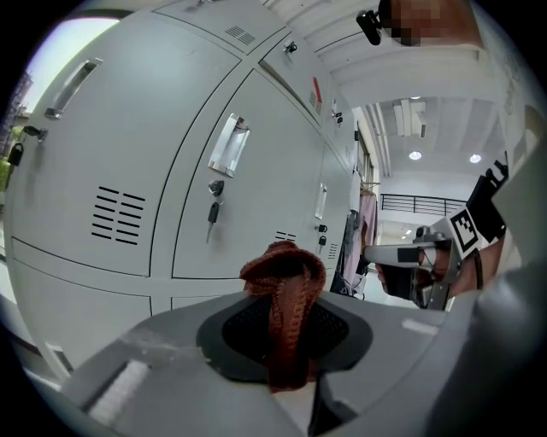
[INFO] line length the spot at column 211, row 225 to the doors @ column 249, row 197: 79 millimeters
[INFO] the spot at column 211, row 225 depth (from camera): 183 millimeters
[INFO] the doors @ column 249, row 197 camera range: 219 millimeters
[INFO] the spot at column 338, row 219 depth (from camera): 483 millimeters
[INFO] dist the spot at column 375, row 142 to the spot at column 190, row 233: 4180 millimeters
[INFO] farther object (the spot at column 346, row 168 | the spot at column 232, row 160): The spot at column 346, row 168
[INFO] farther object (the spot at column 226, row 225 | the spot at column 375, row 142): The spot at column 375, row 142
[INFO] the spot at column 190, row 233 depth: 163 millimeters
